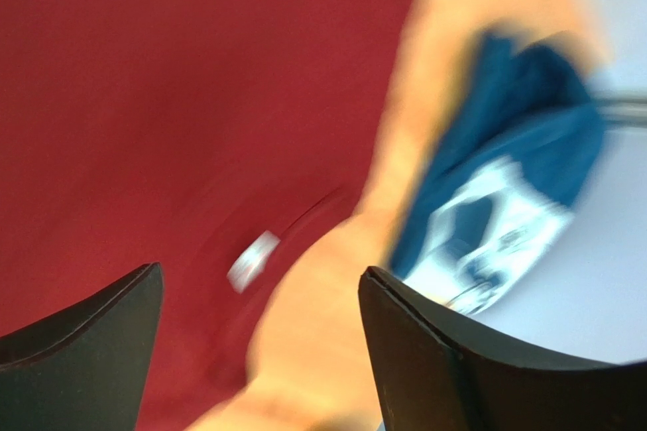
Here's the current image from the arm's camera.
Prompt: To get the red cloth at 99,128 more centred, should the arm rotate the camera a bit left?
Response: yes

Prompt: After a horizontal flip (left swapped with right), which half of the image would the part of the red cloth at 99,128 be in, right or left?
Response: right

